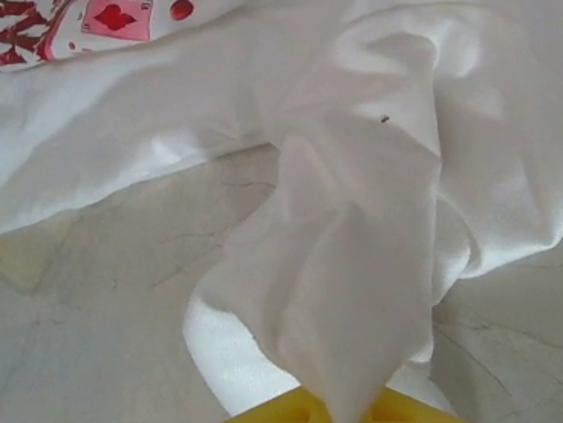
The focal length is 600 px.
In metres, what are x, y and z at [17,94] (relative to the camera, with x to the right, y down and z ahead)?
(-0.156, -0.070, 0.367)

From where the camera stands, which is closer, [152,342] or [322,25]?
[322,25]

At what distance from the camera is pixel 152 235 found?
288mm

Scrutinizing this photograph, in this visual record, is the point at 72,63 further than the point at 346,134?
Yes

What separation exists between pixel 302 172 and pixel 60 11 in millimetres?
237

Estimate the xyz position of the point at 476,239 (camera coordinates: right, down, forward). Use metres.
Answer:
(0.053, 0.008, 0.160)

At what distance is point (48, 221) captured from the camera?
0.365m

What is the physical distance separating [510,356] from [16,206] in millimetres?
325

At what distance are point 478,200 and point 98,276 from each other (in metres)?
0.224

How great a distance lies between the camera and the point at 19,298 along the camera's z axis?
0.388 meters

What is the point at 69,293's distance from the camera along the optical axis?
0.342 meters

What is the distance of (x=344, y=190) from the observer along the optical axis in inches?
5.97

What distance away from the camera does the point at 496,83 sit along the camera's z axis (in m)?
0.158

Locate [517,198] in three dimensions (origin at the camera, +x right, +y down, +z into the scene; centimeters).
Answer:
(6.1, -0.3, 14.9)

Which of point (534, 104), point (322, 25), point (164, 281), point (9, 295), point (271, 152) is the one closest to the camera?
point (534, 104)

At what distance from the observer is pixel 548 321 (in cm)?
15.6

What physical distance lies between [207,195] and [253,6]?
0.265 ft

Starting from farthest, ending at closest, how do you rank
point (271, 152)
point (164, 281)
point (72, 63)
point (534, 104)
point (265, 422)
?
1. point (72, 63)
2. point (164, 281)
3. point (271, 152)
4. point (534, 104)
5. point (265, 422)

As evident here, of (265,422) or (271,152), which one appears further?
(271,152)

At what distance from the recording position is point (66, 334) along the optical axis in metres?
0.343

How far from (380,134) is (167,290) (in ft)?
0.525

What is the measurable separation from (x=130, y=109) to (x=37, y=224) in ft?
0.384

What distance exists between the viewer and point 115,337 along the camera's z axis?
30.7cm
